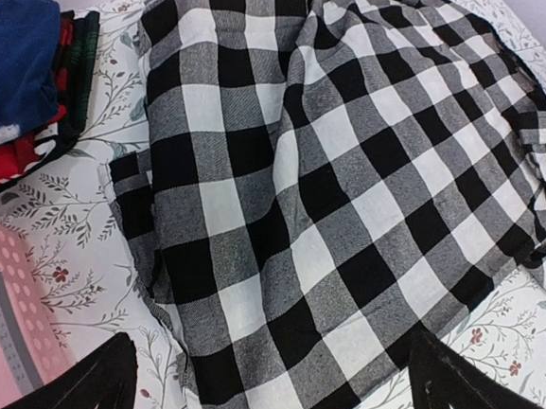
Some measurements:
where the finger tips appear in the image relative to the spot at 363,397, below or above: Above.
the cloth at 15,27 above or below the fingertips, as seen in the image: Above.
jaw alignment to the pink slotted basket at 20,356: 144 millimetres to the left, 53 millimetres down.
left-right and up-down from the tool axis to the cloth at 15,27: 234 millimetres to the left, 134 millimetres up.
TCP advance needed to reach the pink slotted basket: 12 millimetres.
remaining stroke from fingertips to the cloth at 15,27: 182 millimetres.
